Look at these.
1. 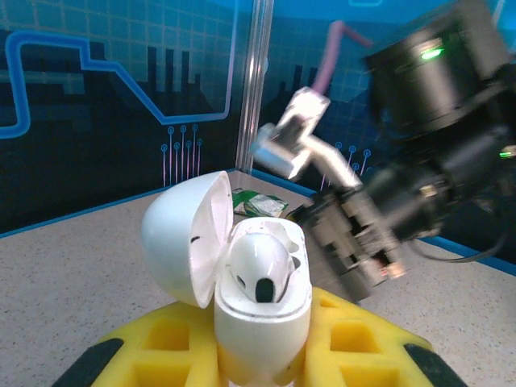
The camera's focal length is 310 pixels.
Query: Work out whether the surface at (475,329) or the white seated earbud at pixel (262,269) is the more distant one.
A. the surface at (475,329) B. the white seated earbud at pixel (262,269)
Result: A. the surface at (475,329)
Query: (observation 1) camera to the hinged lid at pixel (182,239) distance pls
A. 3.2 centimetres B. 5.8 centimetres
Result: B. 5.8 centimetres
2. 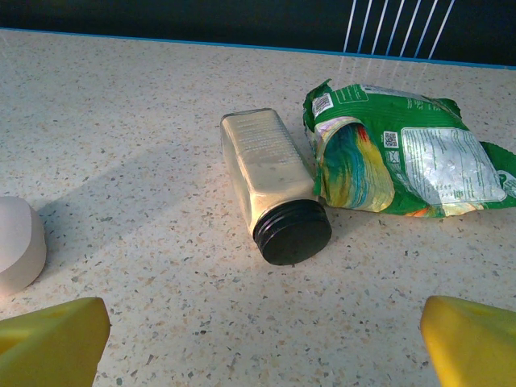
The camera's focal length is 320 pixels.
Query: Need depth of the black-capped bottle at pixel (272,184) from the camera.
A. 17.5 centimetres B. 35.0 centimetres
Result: A. 17.5 centimetres
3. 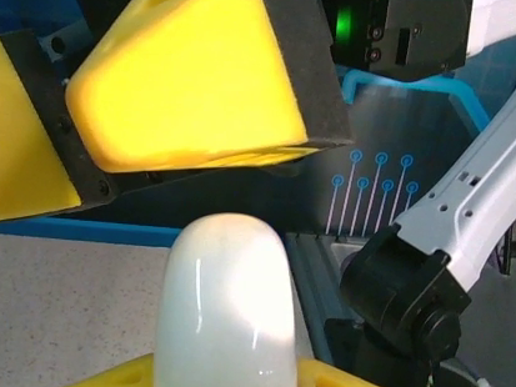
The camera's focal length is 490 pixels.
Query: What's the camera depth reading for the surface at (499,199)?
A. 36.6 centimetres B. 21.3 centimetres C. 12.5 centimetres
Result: A. 36.6 centimetres
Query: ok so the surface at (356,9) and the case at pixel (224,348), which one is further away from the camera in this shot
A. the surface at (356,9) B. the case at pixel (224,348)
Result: A. the surface at (356,9)
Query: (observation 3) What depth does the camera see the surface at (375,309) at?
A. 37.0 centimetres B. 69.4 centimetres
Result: A. 37.0 centimetres
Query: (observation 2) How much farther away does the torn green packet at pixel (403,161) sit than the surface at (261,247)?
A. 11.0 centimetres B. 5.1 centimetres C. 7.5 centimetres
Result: B. 5.1 centimetres
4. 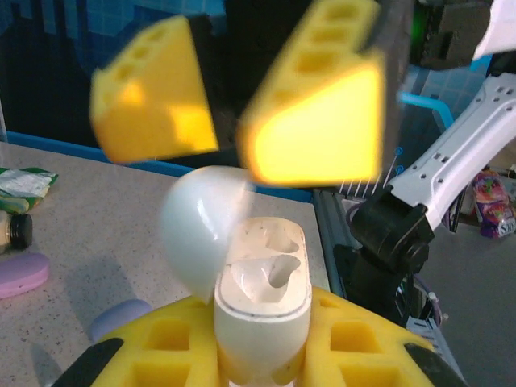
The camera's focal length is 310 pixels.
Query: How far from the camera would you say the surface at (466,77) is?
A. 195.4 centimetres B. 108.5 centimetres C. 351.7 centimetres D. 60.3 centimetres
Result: D. 60.3 centimetres
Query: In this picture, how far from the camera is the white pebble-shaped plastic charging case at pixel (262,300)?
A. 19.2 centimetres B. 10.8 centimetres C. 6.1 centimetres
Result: C. 6.1 centimetres
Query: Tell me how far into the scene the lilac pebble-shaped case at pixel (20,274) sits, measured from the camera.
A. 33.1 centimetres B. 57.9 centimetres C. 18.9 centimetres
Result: A. 33.1 centimetres
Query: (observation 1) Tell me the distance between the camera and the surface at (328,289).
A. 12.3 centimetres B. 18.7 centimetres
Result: B. 18.7 centimetres
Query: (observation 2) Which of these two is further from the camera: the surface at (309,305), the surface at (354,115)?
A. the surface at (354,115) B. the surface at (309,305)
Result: A. the surface at (354,115)
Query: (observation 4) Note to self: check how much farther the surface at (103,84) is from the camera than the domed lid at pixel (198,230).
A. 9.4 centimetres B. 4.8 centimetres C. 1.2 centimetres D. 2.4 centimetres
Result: B. 4.8 centimetres
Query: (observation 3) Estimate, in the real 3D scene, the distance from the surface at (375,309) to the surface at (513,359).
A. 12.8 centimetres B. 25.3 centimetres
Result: B. 25.3 centimetres
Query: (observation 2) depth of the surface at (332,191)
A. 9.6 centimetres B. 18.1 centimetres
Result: B. 18.1 centimetres
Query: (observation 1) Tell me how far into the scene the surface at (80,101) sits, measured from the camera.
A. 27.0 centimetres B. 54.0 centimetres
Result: B. 54.0 centimetres
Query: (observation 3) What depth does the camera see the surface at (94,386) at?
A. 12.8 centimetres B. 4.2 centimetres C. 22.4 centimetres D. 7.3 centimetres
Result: D. 7.3 centimetres
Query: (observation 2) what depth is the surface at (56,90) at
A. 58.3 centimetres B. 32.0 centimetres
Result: B. 32.0 centimetres
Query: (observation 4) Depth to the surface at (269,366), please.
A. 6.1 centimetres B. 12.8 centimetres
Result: A. 6.1 centimetres
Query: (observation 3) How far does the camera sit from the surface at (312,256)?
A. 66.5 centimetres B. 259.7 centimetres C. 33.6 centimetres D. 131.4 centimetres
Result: A. 66.5 centimetres
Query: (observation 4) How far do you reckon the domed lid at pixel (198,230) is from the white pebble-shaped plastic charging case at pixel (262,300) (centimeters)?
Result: 1.9 centimetres
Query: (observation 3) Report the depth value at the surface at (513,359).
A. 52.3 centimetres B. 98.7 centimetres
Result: A. 52.3 centimetres
